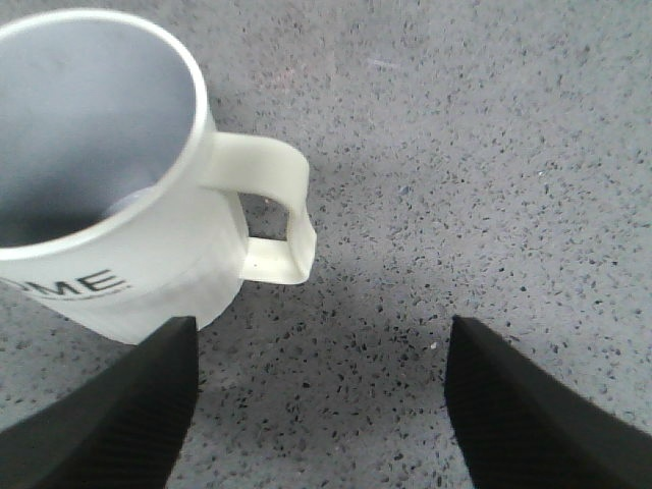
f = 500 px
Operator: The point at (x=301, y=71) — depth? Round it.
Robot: The point at (x=301, y=71) sits about 27 cm away.
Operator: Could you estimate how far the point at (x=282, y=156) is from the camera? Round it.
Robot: About 14 cm from the camera.
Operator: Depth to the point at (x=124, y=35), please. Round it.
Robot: 15 cm from the camera.
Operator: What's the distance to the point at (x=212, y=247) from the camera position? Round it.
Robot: Its depth is about 16 cm.
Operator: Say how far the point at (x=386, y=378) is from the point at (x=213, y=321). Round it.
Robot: Somewhere around 7 cm.
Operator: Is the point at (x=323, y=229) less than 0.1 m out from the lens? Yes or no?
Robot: no
